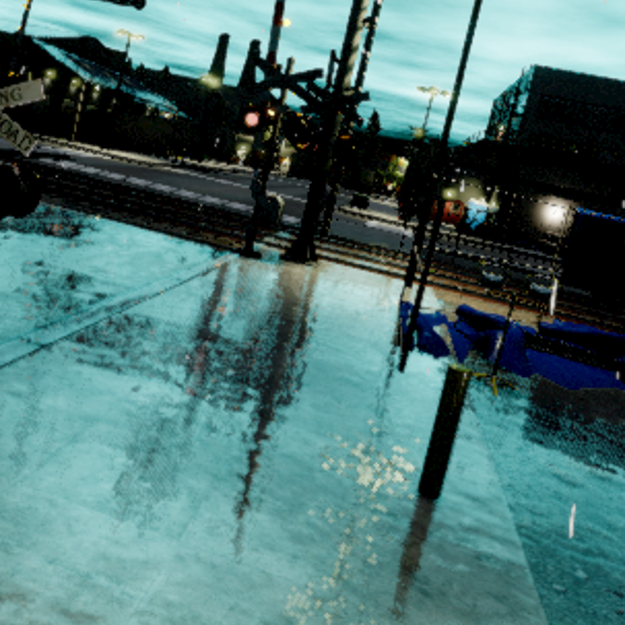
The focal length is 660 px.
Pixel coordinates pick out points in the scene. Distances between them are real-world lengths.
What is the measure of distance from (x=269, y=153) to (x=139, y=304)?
7582 millimetres

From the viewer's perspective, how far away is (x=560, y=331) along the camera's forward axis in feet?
50.6

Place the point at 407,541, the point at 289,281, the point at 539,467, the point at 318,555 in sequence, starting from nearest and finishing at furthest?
the point at 318,555, the point at 407,541, the point at 539,467, the point at 289,281

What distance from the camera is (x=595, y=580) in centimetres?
614

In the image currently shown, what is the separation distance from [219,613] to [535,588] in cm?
252

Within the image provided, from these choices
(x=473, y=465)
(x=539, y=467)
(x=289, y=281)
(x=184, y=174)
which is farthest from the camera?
(x=184, y=174)

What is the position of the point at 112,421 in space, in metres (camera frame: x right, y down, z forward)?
(-1.84, 0.95, 6.11)

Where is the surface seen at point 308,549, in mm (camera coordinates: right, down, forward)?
(-63, 1629, 5077)

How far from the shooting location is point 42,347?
7.31 metres

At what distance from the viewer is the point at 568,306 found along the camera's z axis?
21.1 meters

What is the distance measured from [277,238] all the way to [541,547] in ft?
53.1

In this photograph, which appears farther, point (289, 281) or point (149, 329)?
point (289, 281)

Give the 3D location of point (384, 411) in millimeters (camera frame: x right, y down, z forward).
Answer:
(812, 1101, 8299)

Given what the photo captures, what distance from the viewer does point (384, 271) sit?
19.5m

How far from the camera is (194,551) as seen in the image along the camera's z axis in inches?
184

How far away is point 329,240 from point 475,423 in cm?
1568

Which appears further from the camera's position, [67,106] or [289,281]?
[67,106]

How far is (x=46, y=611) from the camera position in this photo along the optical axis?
379cm

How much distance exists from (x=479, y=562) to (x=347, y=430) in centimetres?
214

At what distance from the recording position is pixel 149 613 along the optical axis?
13.2 ft

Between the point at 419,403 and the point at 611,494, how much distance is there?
2250 mm

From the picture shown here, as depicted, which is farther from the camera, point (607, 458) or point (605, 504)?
point (607, 458)

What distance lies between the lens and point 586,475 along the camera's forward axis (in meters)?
8.47
